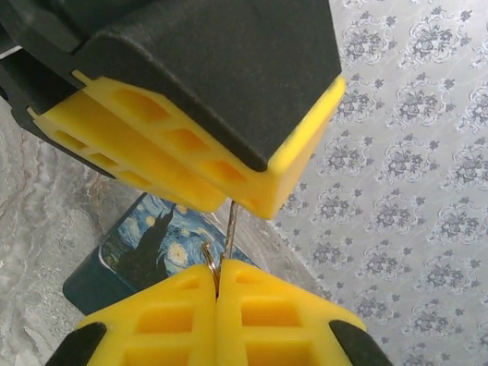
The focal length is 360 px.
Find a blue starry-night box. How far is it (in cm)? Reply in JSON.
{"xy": [156, 240], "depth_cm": 33.1}
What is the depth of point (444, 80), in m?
0.491
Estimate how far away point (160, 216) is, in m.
0.352
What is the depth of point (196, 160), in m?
0.079
